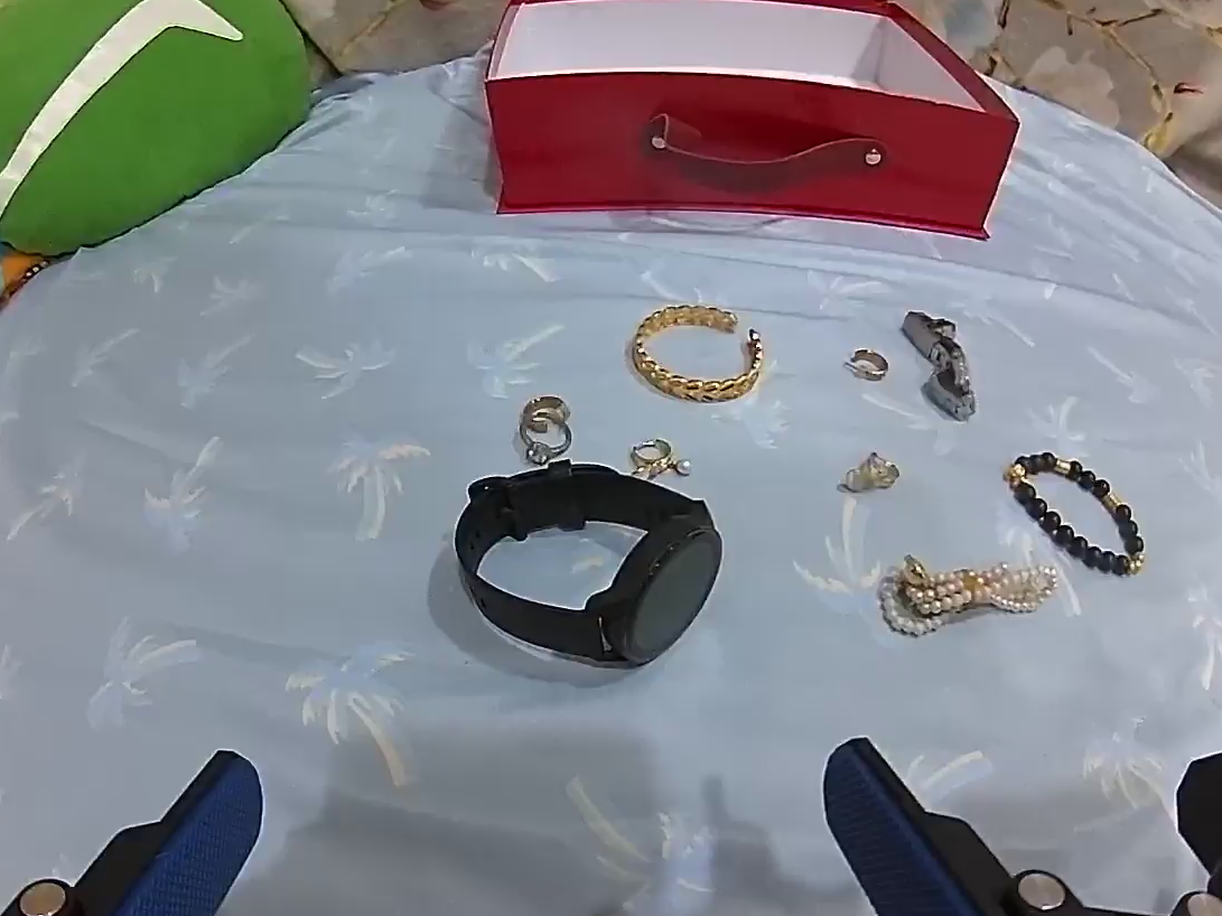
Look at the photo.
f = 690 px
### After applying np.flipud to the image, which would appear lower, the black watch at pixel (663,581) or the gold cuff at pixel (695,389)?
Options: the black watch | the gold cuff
the gold cuff

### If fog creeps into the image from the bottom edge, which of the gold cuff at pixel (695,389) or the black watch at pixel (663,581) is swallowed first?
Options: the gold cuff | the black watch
the black watch

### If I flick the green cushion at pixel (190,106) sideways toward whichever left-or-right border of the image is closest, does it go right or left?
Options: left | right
left

